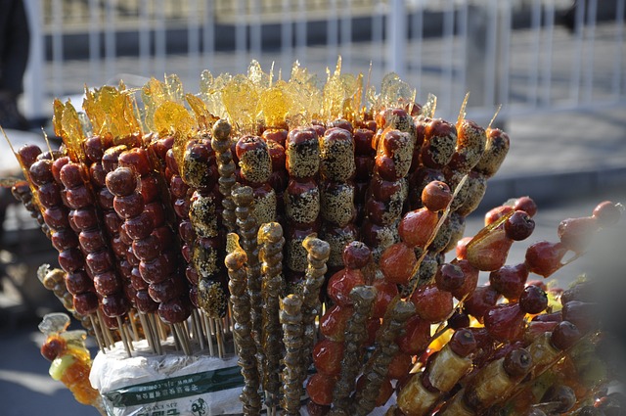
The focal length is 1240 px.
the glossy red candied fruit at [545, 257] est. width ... 0.03 m
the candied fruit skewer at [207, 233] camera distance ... 1.25 m
